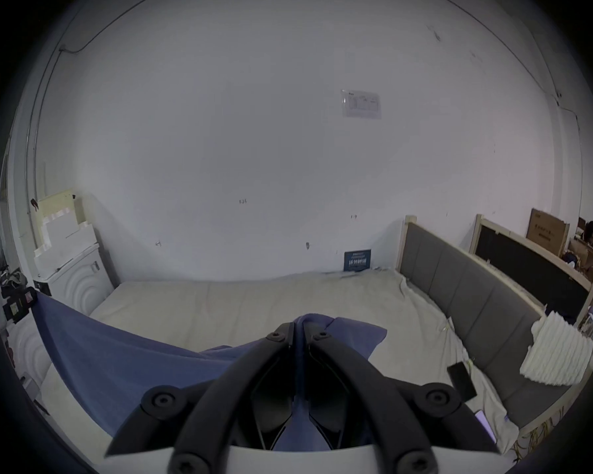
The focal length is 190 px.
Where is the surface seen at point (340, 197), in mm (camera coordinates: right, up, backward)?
(238, 219, -993)

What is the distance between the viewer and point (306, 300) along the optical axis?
0.875 meters

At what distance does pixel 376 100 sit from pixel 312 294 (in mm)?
1114

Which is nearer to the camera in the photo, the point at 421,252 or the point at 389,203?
the point at 421,252

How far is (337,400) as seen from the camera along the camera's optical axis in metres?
0.057

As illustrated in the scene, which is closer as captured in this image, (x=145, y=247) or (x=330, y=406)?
(x=330, y=406)

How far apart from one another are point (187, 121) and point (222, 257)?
2.727 ft

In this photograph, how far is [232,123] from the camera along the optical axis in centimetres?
83.2

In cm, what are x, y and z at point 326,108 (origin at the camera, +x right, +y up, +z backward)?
(14.9, 66.9, -82.4)

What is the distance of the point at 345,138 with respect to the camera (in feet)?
2.898

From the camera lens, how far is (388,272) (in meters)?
1.017

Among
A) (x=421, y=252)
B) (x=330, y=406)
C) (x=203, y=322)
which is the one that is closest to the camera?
(x=330, y=406)

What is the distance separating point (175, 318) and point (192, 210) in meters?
0.599

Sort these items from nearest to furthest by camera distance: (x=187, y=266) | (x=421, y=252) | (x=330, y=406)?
(x=330, y=406), (x=421, y=252), (x=187, y=266)

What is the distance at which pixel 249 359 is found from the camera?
0.216 ft

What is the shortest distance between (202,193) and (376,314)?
3.511 feet

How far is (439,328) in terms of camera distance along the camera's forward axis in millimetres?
549

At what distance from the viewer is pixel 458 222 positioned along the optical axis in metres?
1.070

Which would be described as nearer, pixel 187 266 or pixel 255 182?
pixel 255 182

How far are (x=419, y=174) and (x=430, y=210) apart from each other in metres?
0.260

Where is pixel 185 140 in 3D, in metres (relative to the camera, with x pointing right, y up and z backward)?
(-0.616, 0.538, -0.839)

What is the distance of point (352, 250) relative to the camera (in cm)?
110.3

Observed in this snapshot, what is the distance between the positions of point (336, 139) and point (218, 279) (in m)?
1.083
